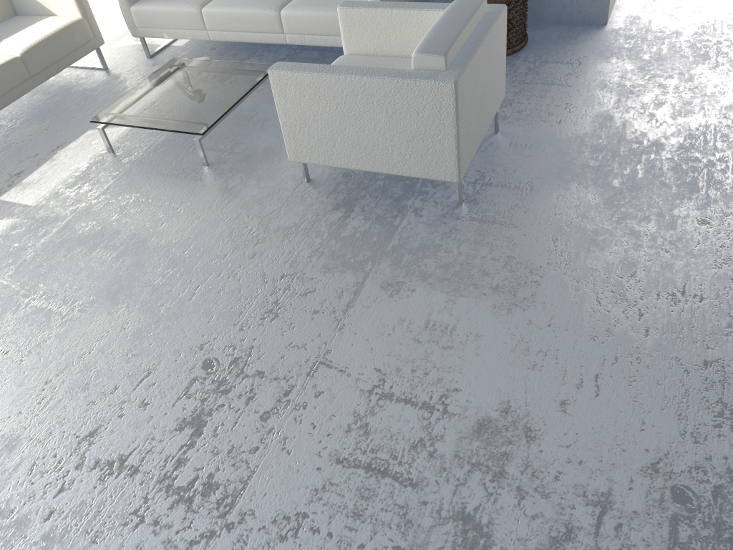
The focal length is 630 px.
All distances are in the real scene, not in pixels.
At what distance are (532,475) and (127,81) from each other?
3.61 meters

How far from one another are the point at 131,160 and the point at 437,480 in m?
2.45

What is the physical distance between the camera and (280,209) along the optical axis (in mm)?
2867

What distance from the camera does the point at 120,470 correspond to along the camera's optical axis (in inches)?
76.8

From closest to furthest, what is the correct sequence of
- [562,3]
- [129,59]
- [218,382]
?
[218,382] → [562,3] → [129,59]

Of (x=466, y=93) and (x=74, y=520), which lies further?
(x=466, y=93)

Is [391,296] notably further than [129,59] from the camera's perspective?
No

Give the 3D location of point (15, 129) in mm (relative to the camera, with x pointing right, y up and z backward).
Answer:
(-2124, 881, -3841)

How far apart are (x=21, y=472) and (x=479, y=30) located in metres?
2.31

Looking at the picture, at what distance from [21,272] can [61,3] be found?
7.35ft

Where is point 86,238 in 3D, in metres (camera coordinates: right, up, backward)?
(-1.27, 0.17, -2.90)

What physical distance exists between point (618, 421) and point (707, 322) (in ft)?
1.71

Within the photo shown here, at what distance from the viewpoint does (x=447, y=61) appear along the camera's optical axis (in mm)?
2346

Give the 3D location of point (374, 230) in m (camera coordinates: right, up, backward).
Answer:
(0.03, 0.18, -2.67)

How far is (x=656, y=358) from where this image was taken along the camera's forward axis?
2006mm

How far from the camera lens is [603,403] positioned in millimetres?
1909

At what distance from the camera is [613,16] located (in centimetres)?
394

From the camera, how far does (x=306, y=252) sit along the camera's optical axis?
8.59ft

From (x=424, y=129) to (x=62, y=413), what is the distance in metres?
1.65

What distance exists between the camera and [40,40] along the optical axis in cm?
385

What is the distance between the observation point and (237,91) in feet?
11.1

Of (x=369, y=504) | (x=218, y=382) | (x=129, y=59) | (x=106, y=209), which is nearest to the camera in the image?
(x=369, y=504)
